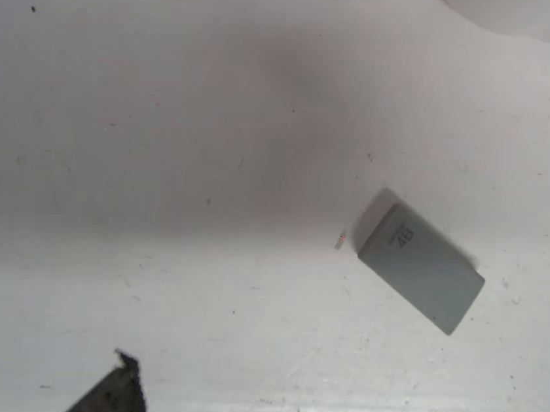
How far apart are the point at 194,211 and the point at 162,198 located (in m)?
0.013

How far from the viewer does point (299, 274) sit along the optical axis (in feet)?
0.571

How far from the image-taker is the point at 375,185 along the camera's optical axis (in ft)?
0.562

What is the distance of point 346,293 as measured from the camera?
174 millimetres

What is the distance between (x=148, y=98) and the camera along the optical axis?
17.0 centimetres

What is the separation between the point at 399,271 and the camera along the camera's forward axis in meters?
0.164

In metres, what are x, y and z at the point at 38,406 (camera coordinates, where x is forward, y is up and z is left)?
(0.178, -0.062, 0.078)

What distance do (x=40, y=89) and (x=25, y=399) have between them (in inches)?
3.95

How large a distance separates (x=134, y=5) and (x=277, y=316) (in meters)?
0.122

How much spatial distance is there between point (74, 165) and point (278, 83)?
78mm

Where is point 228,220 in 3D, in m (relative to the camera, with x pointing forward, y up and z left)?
(0.173, -0.004, 0.016)

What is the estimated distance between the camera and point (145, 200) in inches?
6.80

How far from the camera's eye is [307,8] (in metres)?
0.166

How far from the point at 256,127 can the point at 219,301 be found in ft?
0.203

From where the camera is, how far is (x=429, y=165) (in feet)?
0.559

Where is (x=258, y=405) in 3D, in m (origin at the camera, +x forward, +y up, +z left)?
(0.178, -0.067, 0.004)

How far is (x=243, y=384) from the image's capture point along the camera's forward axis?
0.177m

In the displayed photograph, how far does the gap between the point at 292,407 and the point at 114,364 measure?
65 millimetres
